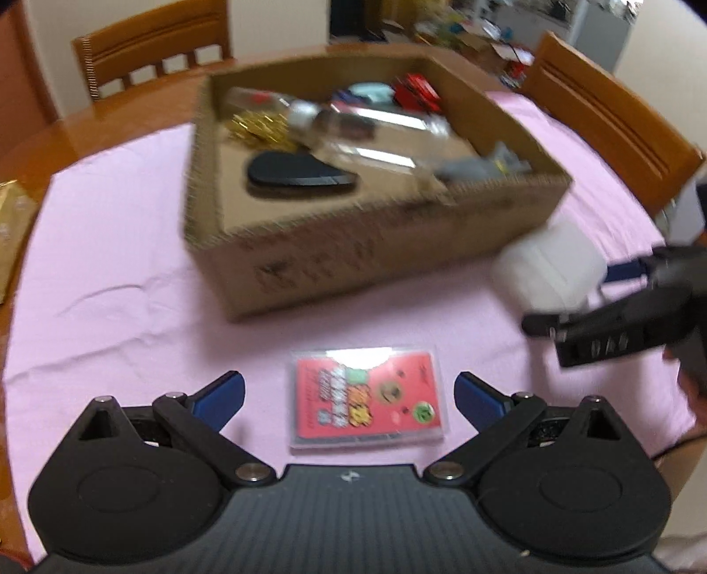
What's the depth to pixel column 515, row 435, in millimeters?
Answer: Approximately 71 mm.
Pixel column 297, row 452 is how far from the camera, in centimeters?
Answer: 16.4 cm from the camera.
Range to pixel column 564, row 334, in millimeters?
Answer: 149 mm from the camera.
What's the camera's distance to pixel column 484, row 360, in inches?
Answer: Looks like 7.8 in.
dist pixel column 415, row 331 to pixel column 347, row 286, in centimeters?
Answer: I'd say 5.2 cm.
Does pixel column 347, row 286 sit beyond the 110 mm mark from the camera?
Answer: Yes.
